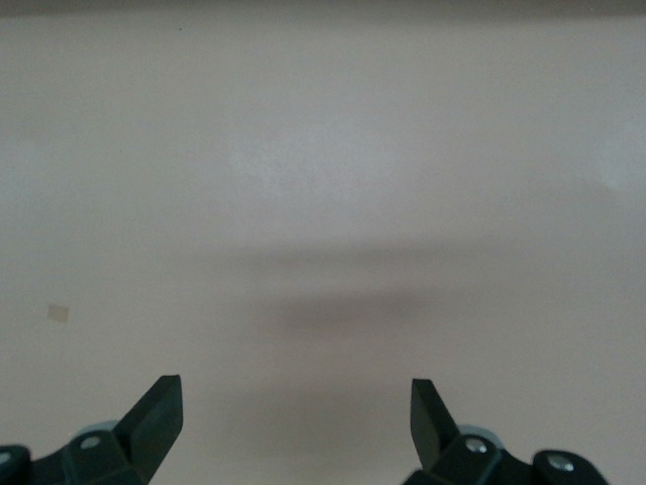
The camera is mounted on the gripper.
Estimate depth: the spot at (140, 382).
Around 0.591 m.
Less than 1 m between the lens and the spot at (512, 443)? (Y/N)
Y
